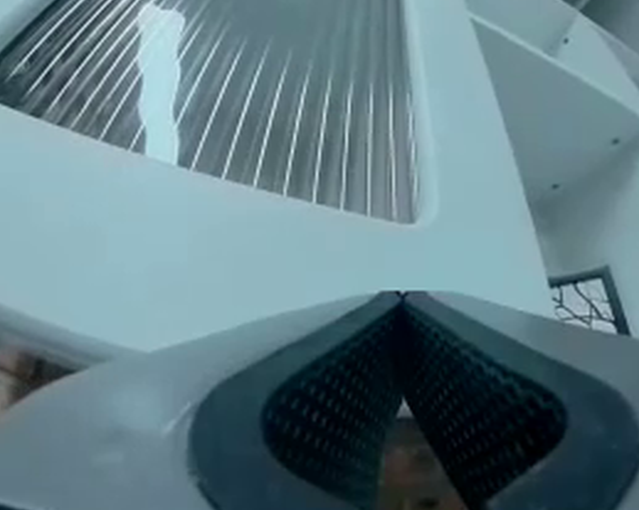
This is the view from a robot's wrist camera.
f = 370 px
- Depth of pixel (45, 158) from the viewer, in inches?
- Close to 4.7 inches.
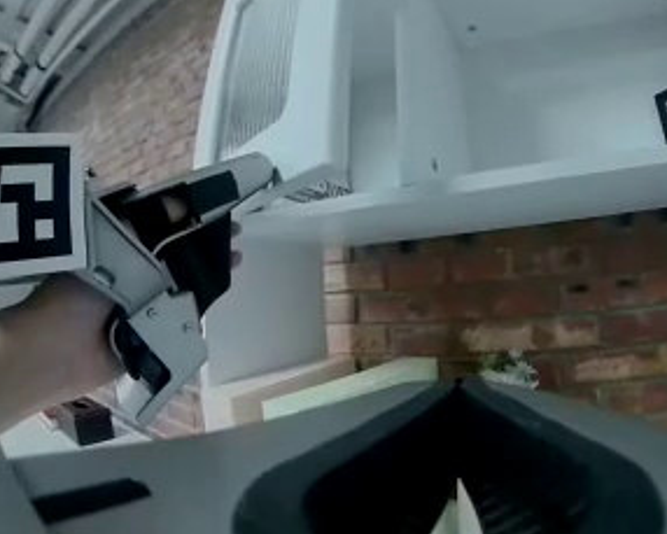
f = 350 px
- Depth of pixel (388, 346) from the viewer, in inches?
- Close to 25.1 inches.
